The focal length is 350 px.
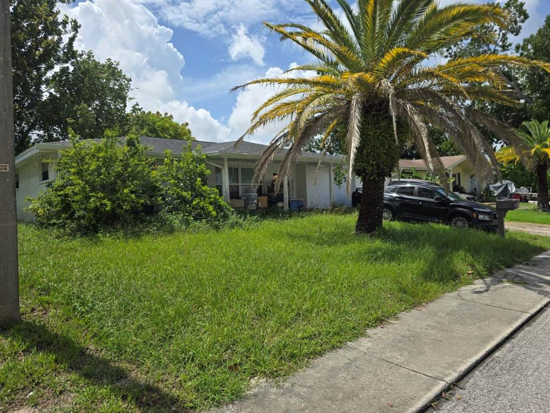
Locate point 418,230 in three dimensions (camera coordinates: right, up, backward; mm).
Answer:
(4048, -675, -9852)

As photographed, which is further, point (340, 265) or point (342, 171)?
point (342, 171)

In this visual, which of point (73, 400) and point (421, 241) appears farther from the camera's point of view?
point (421, 241)

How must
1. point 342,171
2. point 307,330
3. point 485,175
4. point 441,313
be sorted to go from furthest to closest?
point 342,171
point 485,175
point 441,313
point 307,330

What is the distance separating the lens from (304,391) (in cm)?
295

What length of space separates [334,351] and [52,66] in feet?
85.9

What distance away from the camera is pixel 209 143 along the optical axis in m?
18.1

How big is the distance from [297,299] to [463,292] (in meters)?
3.08

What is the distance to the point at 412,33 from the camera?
27.3 feet

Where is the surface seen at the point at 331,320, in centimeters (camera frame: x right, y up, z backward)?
(67, -135, -416)

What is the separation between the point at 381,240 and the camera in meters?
8.51

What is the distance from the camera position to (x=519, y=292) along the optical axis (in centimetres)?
580

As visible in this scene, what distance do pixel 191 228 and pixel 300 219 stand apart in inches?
163

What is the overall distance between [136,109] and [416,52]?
26.5 metres

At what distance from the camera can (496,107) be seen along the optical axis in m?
29.9

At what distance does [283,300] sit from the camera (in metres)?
4.47

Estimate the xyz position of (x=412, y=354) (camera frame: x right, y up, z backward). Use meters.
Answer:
(1.42, -1.53, -3.62)

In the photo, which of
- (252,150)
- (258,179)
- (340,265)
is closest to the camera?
(340,265)

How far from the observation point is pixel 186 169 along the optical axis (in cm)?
1170

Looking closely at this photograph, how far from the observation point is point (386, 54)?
7805 mm

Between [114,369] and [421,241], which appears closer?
[114,369]

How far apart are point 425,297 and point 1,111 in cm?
587

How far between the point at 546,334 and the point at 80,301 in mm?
5663
